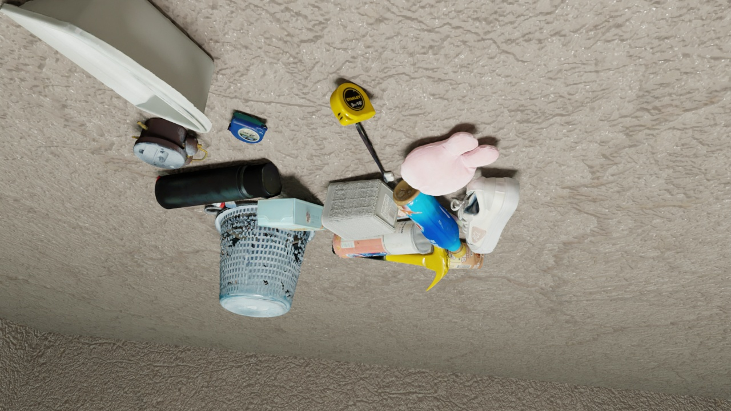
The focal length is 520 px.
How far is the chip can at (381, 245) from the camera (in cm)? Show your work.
Edges: (332, 247), (431, 243)
Physical size across the view ≈ 20.7 cm
Apparent size = √((431 − 332)² + (247 − 243)²) = 99 px
Depth = focal length × physical size ÷ apparent size = 520 × 20.7 ÷ 99 = 108.7 cm
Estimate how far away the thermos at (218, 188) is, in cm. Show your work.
Edges: (154, 191), (280, 177)
Physical size across the view ≈ 23.9 cm
Apparent size = √((280 − 154)² + (191 − 177)²) = 127 px
Depth = focal length × physical size ÷ apparent size = 520 × 23.9 ÷ 127 = 97.9 cm
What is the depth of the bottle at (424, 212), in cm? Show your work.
Edges: (397, 183), (463, 250)
Physical size across the view ≈ 17.7 cm
Apparent size = √((463 − 397)² + (250 − 183)²) = 94 px
Depth = focal length × physical size ÷ apparent size = 520 × 17.7 ÷ 94 = 97.9 cm
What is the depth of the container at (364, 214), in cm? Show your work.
Edges: (322, 210), (398, 210)
Physical size across the view ≈ 13.8 cm
Apparent size = 398 − 322 = 76 px
Depth = focal length × physical size ÷ apparent size = 520 × 13.8 ÷ 76 = 94.4 cm
